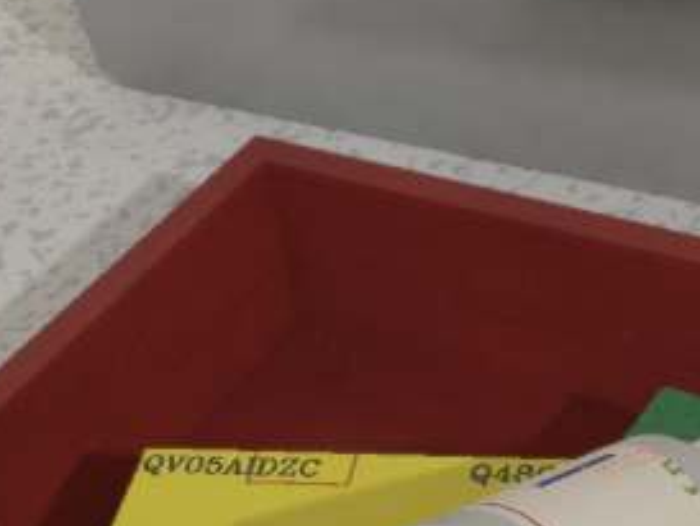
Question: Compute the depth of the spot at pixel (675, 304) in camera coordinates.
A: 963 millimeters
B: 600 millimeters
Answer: B

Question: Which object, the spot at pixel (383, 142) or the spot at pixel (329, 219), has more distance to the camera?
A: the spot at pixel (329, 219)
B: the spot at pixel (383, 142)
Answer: B

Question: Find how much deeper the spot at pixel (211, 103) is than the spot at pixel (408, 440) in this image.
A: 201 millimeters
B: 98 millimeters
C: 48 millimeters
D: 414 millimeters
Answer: A

